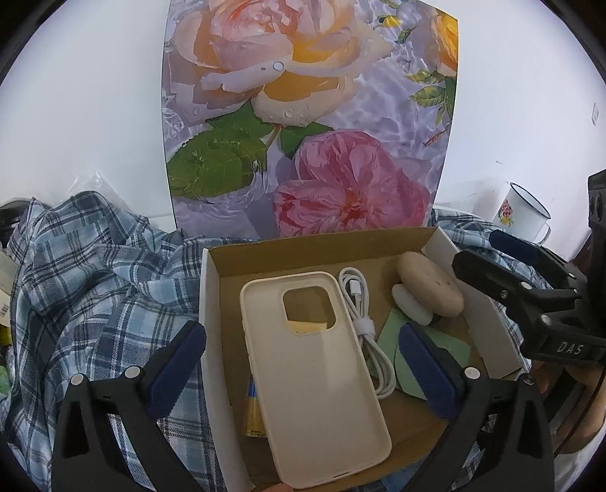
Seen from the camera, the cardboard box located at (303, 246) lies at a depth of 0.19 meters.
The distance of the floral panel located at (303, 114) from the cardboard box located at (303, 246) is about 0.12 meters.
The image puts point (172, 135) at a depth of 0.17 meters.
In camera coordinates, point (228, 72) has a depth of 0.14 meters.
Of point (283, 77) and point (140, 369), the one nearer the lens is point (140, 369).
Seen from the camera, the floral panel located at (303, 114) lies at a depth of 0.18 meters.
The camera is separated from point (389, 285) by 0.21 meters.
